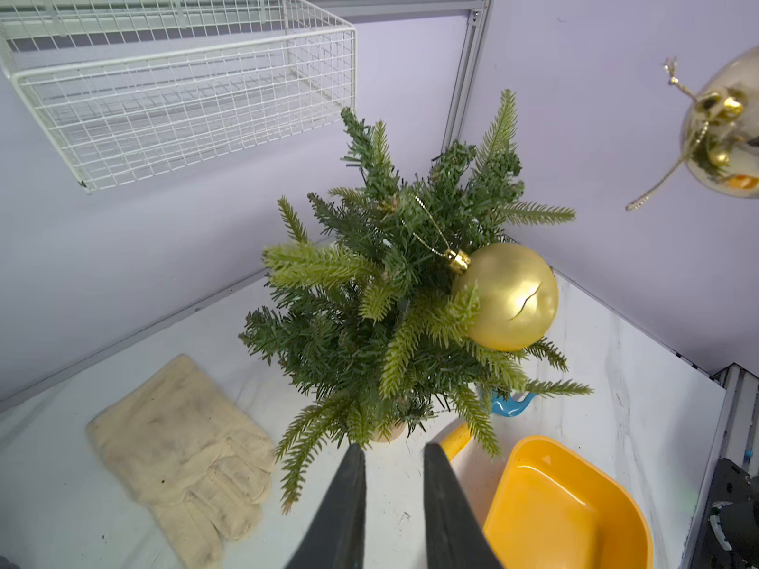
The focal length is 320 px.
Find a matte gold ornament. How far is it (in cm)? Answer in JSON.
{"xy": [506, 295], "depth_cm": 16.1}
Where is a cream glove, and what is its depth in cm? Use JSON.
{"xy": [183, 453], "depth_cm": 40.4}
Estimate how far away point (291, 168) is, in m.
0.56
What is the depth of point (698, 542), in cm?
41.3
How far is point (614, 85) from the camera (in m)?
0.55
